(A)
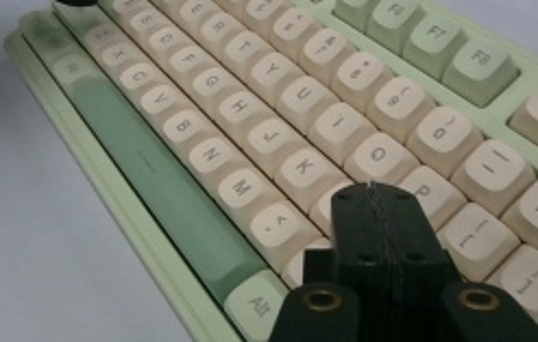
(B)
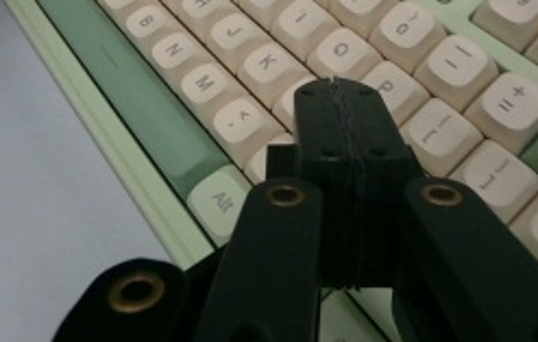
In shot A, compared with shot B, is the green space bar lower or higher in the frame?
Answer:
lower
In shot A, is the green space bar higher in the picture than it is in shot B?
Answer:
no
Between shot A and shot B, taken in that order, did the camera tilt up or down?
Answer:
down
